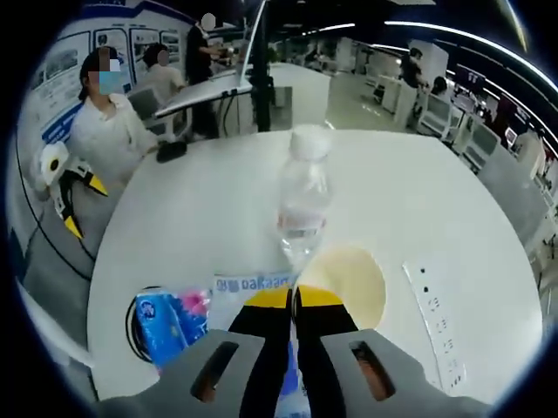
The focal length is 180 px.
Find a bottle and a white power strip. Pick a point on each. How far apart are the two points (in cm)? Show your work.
Bottle: pixel (305, 199), depth ~ 16.4 cm
White power strip: pixel (429, 278), depth ~ 21.9 cm
Offset in the image plane ~ 25.0 cm
Depth offset = 21.9 - 16.4 = 5.5 cm
Straight-line distance = sqrt(offset in the image plane**2 + depth offset**2) = sqrt(25.0**2 + 5.5**2) = 25.6 cm
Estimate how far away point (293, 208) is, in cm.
17.2
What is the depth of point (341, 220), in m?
0.302
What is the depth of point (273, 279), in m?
0.210
